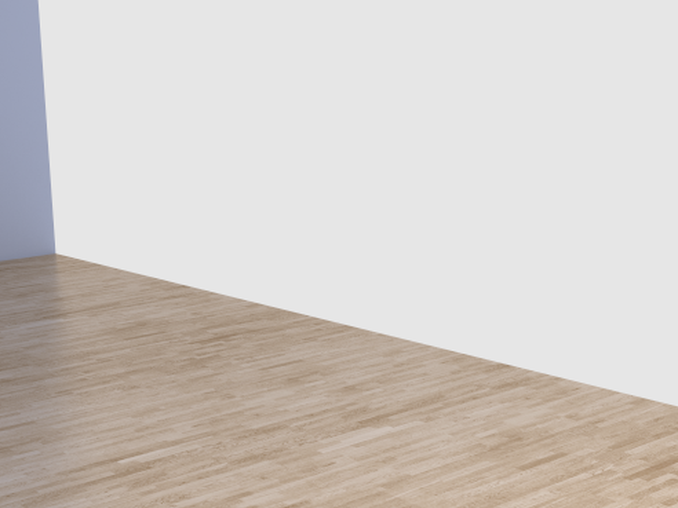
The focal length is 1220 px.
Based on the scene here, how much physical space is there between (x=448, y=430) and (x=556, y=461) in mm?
417

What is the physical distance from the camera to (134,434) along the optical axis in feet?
12.3

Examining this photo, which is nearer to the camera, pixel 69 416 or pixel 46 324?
pixel 69 416

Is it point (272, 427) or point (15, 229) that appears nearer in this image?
point (272, 427)

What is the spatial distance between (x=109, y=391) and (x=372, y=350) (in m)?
1.04

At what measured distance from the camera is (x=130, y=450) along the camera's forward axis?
361cm

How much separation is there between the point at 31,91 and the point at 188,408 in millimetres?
3491

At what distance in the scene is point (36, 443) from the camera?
3699mm

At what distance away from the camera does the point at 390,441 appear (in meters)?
3.63

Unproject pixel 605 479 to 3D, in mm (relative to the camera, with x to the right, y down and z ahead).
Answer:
(718, 608, 3254)

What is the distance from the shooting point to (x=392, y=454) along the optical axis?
3504 mm

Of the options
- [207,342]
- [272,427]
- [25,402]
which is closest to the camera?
[272,427]

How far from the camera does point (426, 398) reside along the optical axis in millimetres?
4051

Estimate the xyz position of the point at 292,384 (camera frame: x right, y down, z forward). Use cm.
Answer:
(-16, 46, 427)

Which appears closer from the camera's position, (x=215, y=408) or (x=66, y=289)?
(x=215, y=408)

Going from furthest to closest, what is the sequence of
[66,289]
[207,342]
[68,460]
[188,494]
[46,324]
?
[66,289] > [46,324] > [207,342] > [68,460] > [188,494]

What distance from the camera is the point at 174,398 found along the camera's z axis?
4137 mm

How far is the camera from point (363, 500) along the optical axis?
3160 millimetres

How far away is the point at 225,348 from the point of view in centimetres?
480

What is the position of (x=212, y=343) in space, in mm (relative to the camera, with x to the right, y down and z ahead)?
(-502, 359, 4895)

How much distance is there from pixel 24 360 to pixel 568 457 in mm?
2257

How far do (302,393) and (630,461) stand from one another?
4.01ft

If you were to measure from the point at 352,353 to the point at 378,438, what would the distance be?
104 centimetres
